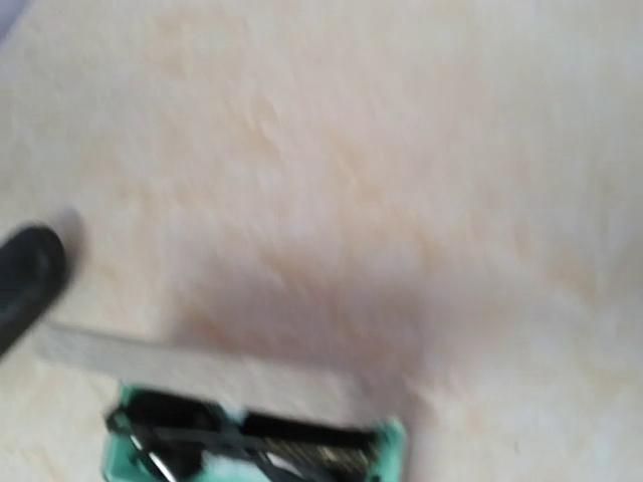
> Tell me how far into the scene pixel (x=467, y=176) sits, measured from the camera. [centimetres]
25.2 centimetres
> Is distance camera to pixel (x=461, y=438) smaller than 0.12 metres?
no
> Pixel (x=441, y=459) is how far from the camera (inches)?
8.3 inches
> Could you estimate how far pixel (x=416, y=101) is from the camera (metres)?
0.278 metres
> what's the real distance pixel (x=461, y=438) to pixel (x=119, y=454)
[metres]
0.181 metres
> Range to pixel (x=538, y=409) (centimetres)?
20.4 centimetres
